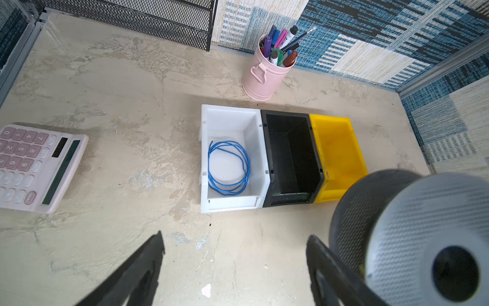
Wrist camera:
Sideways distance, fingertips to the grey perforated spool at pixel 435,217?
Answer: Right by 9 inches.
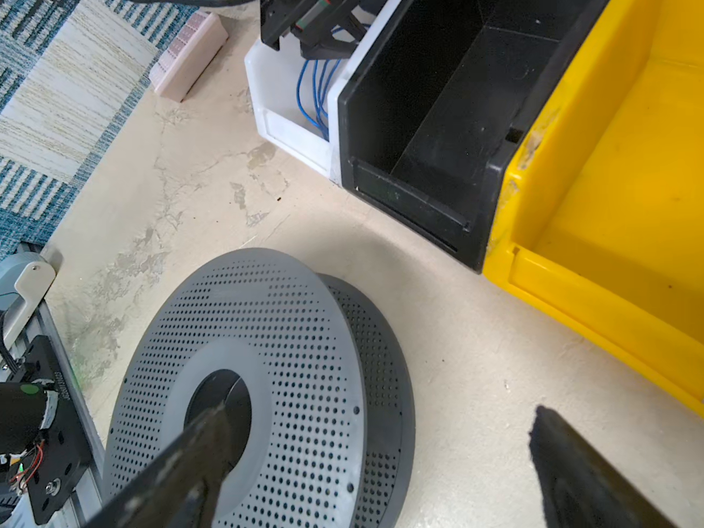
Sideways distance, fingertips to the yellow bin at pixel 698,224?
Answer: Right by 7 inches.
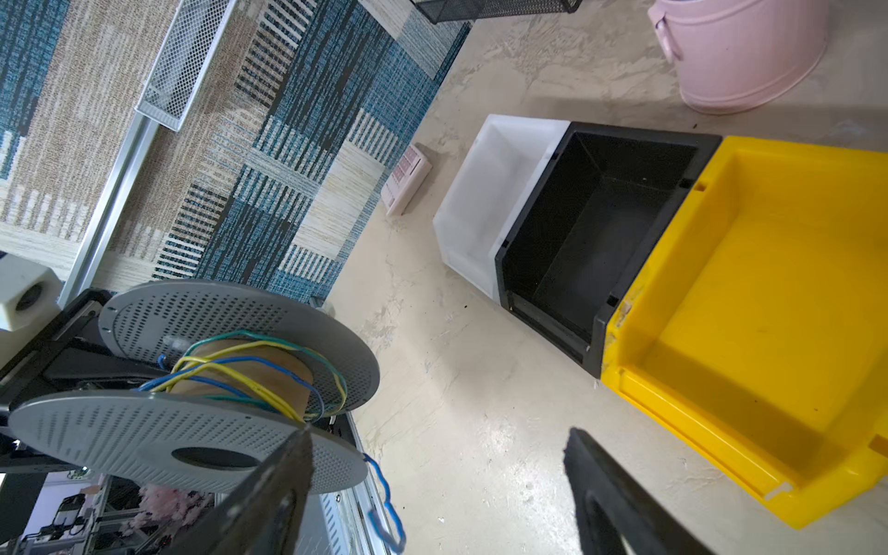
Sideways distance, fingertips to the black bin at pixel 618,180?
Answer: Right by 8 inches.
